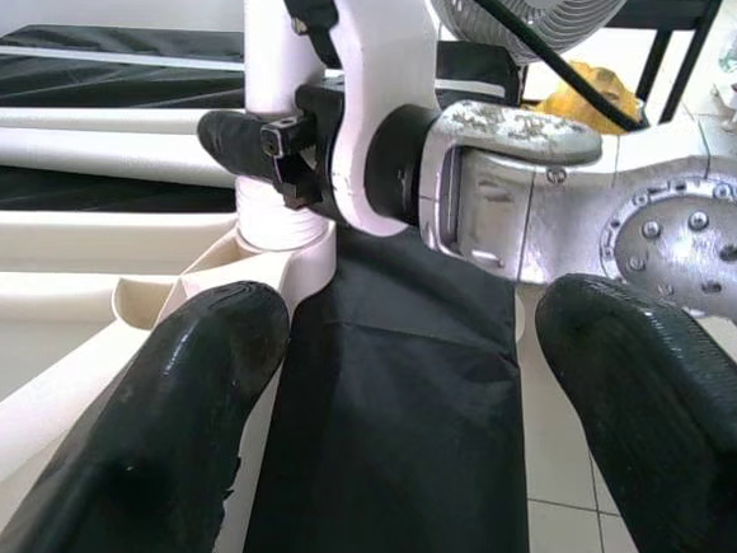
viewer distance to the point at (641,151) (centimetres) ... 15.3
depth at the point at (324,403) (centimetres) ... 25.2
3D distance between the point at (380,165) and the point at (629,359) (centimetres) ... 12.6
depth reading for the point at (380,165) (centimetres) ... 18.3
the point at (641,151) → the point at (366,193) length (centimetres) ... 9.0
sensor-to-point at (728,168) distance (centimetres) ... 14.0
